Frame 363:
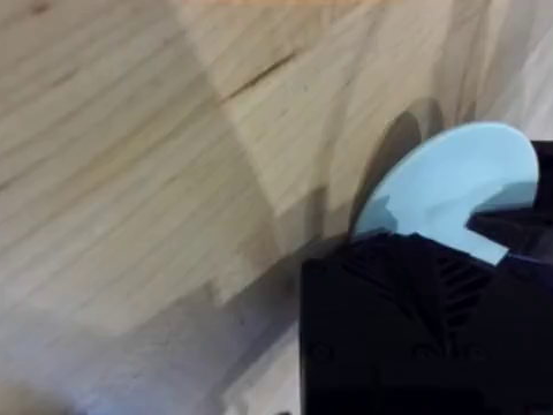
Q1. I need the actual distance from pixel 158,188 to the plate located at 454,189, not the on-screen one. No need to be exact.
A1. 149 millimeters

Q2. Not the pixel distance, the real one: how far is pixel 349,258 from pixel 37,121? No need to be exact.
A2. 129 millimeters

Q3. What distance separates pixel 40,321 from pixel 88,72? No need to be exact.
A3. 52 millimeters

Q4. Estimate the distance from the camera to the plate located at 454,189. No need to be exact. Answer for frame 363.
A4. 197 millimeters

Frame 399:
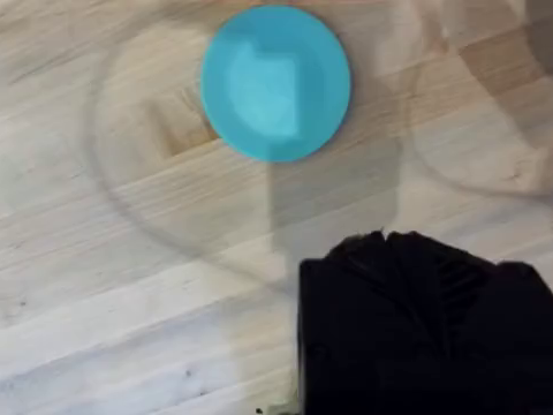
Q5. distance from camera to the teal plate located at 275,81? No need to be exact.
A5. 326 millimeters

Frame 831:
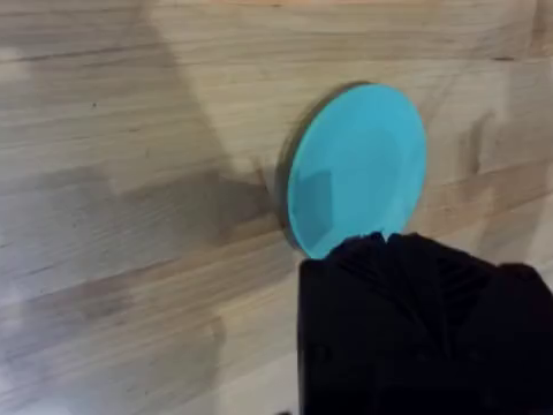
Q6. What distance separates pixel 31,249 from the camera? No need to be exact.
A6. 173 millimeters

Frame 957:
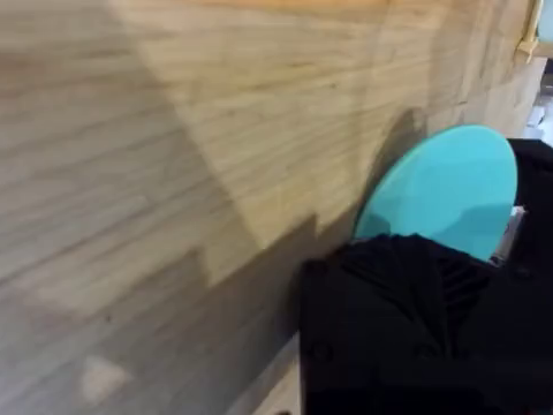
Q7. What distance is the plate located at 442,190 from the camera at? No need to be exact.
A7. 198 millimeters

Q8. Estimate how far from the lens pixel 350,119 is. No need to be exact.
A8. 156 millimeters

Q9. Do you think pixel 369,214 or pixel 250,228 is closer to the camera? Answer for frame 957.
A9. pixel 250,228

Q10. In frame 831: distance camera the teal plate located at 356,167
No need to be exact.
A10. 257 millimeters

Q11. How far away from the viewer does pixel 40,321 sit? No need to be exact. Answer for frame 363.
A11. 89 millimeters

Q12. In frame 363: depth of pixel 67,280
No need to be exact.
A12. 90 millimeters

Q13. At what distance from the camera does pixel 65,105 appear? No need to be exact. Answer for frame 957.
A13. 68 millimeters

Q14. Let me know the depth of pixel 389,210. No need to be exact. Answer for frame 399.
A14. 366 millimeters

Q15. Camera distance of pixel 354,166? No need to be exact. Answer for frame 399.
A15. 353 millimeters

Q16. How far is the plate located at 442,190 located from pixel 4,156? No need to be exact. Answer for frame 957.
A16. 181 millimeters

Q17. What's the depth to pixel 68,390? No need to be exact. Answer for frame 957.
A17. 84 millimeters

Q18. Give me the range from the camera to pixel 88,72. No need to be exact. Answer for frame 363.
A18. 79 millimeters

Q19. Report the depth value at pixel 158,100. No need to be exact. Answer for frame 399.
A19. 331 millimeters

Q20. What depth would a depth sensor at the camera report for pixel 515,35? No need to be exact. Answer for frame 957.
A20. 413 millimeters

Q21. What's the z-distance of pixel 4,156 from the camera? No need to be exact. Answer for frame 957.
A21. 62 millimeters

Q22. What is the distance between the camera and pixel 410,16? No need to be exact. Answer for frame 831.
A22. 252 millimeters

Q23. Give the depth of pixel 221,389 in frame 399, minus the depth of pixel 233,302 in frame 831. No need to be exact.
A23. 177 millimeters

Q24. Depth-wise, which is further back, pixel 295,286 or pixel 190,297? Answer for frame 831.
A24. pixel 295,286

